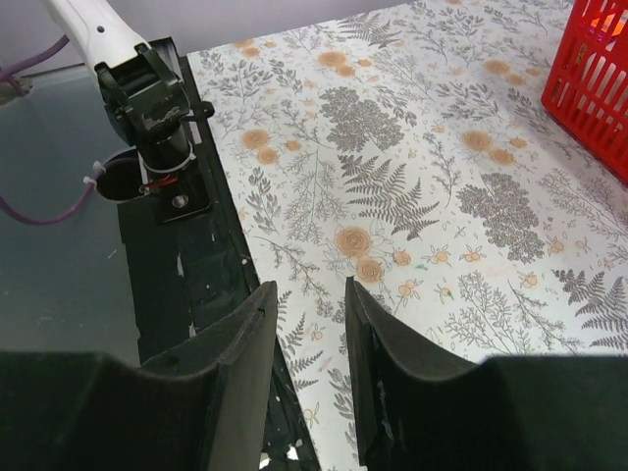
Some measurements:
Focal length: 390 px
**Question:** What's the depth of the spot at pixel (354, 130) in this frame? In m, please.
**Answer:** Approximately 0.539 m.

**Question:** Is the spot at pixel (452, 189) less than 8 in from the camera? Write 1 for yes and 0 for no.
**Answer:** 0

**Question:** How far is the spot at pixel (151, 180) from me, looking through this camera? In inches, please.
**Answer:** Approximately 19.4 in.

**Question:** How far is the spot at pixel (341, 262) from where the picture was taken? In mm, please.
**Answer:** Approximately 424 mm.

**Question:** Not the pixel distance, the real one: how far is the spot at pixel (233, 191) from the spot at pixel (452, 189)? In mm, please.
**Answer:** Approximately 273 mm.

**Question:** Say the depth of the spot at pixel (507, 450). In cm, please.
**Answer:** Approximately 3.2 cm.

